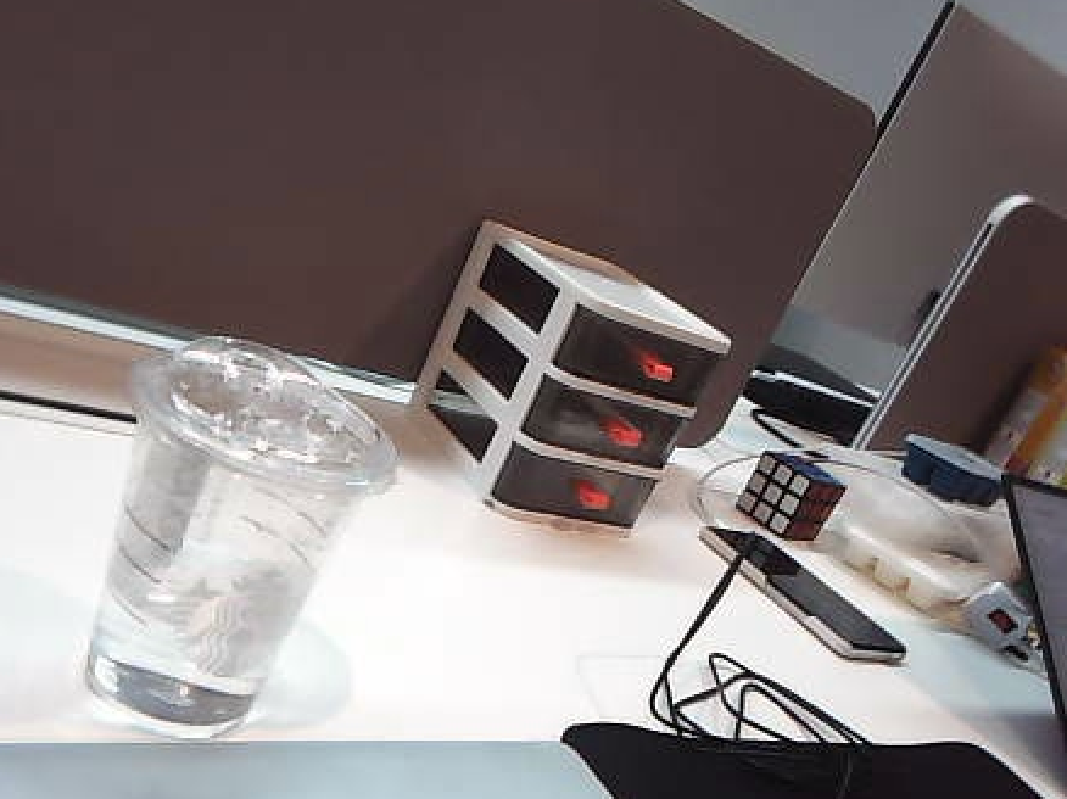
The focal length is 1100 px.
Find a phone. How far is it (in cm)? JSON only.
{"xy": [841, 627], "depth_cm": 78.0}
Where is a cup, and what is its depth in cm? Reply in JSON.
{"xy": [252, 459], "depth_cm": 34.5}
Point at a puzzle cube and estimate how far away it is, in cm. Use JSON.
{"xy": [792, 495], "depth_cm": 94.9}
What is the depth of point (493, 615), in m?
0.599
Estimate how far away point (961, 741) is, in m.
0.692
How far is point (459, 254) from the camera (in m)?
0.799
